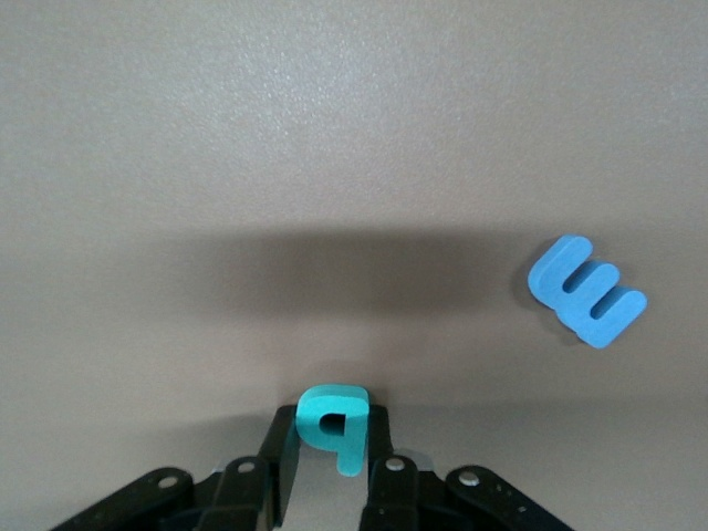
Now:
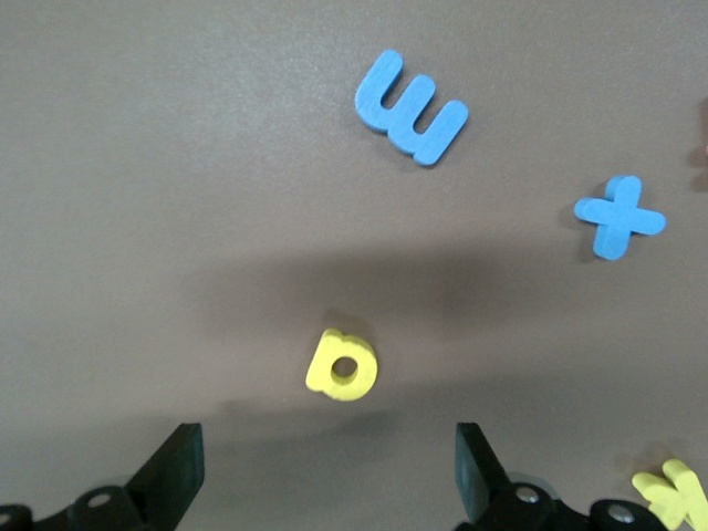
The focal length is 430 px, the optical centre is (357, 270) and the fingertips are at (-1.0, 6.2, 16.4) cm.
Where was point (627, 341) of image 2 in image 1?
out of view
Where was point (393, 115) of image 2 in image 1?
[572, 299]
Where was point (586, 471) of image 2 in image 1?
out of view
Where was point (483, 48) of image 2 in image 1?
[676, 244]
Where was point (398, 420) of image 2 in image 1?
out of view
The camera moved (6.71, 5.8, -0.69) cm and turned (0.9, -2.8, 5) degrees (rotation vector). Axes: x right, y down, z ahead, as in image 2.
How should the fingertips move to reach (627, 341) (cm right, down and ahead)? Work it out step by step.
Match in image 1: out of view, so can't triangulate
Estimated depth ~ 16.7 cm
Right of the camera = (x - centre x) * depth / focal length = (627 - 357) * 16.7 / 430 = 10.5 cm
Down from the camera = (y - centre y) * depth / focal length = (341 - 270) * 16.7 / 430 = 2.8 cm
Offset = (right, down, depth) - fingertips = (10.5, 2.8, 16.7) - (-1.0, 6.2, 16.4) = (11.5, -3.4, 0.3) cm
Would the fingertips close on that exact spot? no
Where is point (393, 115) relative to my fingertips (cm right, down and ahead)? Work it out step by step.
Match in image 1: (572, 299)
Lens distortion: small
With the camera's turn undone = (572, 299) rotated by (-0.9, 2.8, -5) degrees = (601, 286)
Disparity in x = 601 - 393 = 208 px
Pixels from centre = 601 - 357 = 244 px
Depth = (focal length * move right - pixels from centre * move ahead) / disparity = (430 * 6.71 - 244 * (-0.69)) / 208 = (2885.3 - (-168.36)) / 208 = 3053.66 / 208 = 14.7 cm
Right of the camera = (x - centre x) * depth / focal length = (393 - 357) * 14.7 / 430 = 1.2 cm
Down from the camera = (y - centre y) * depth / focal length = (115 - 270) * 14.7 / 430 = -5.3 cm
Offset = (right, down, depth) - fingertips = (1.2, -5.3, 14.7) - (-1.0, 6.2, 16.4) = (2.2, -11.5, -1.7) cm
Would the fingertips close on that exact spot? no
